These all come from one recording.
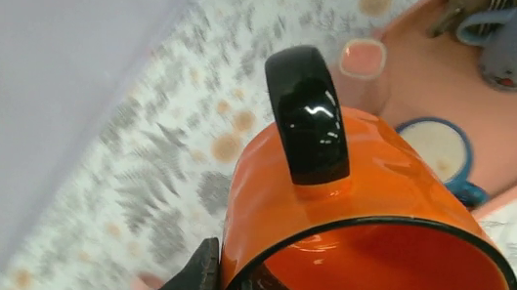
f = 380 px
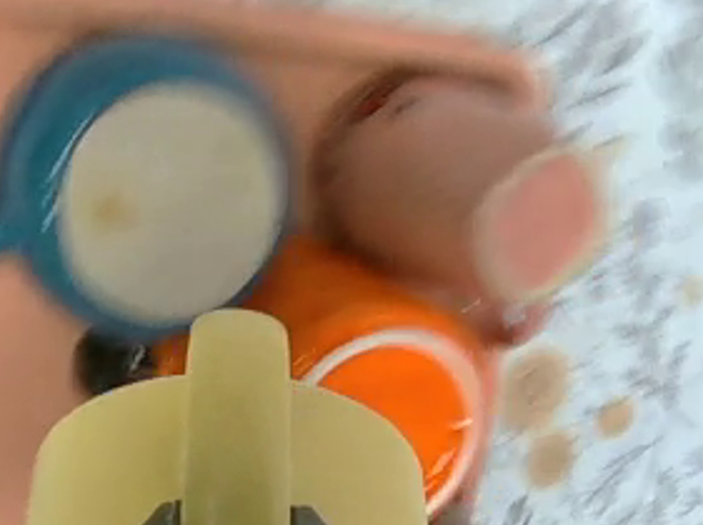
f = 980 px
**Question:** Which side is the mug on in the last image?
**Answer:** left

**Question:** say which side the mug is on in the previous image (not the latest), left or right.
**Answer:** right

